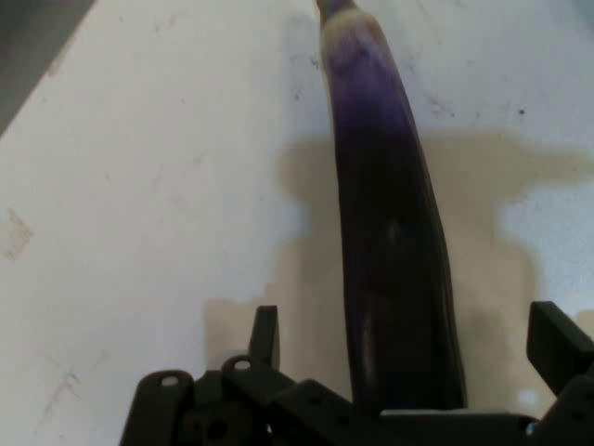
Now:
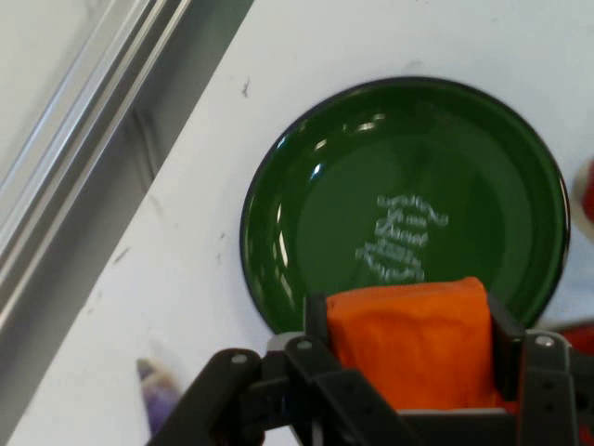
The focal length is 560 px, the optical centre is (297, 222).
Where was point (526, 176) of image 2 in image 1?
out of view
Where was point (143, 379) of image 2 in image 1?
[333, 11]
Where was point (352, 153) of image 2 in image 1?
out of view
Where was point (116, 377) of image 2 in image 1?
[249, 21]
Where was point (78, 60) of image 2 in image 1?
out of view
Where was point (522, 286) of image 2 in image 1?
out of view
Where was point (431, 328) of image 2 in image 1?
out of view
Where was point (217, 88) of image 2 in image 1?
out of view
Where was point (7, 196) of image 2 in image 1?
out of view
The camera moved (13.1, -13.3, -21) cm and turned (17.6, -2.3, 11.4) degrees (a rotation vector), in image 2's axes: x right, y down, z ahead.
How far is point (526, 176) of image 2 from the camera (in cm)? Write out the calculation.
Same point in image 1: out of view, so can't triangulate
Depth ≈ 37.3 cm
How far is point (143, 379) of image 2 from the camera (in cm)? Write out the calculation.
Same point in image 1: (333, 11)
Lens distortion: small
Corrected for the turn = (333, 11) rotated by (-17.6, 2.3, -11.4) degrees = (329, 186)
Shift in y = 186 - 379 = -193 px
Pixels from centre = 186 - 222 = -36 px
Depth = (focal length · move down - pixels from centre · move ahead) / shift = (560 · (-13.3) - (-36) · (-21)) / (-193) = (-7448 - 756) / (-193) = -8204 / (-193) = 42.5 cm
